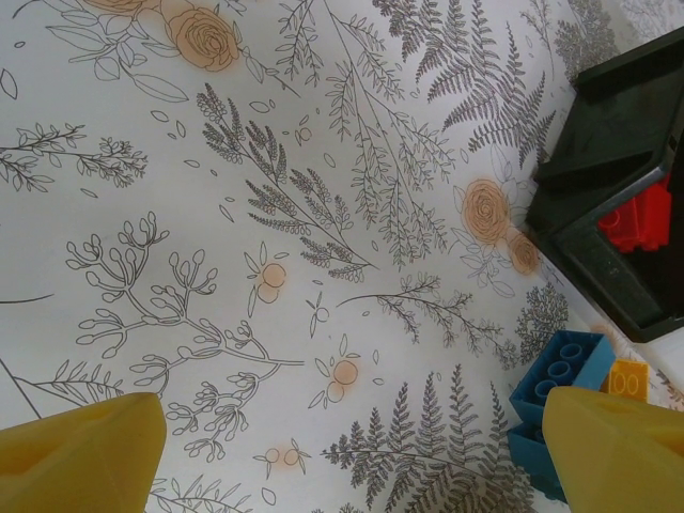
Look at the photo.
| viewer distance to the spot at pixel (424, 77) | 0.233 metres |
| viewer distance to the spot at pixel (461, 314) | 0.235 metres |
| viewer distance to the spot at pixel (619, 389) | 0.270 metres |
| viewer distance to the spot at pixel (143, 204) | 0.159 metres |
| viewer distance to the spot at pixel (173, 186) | 0.165 metres |
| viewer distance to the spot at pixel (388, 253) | 0.213 metres |
